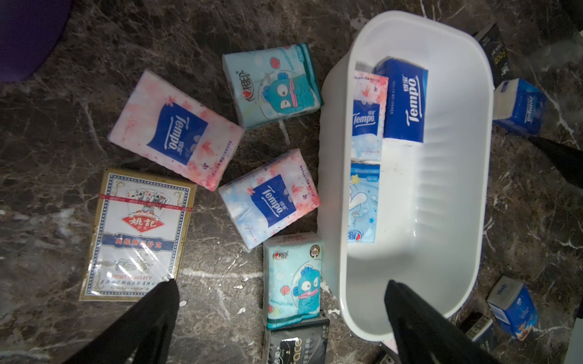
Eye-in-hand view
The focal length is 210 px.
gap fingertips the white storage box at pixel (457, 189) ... 0.225m
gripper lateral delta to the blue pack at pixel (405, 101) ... 0.116m to the right
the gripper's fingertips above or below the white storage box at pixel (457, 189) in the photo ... below
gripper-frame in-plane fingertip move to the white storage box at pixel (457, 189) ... 0.184m to the right, 0.022m down
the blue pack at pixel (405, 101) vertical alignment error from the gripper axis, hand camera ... 0.060m up
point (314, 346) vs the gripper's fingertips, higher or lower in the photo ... lower
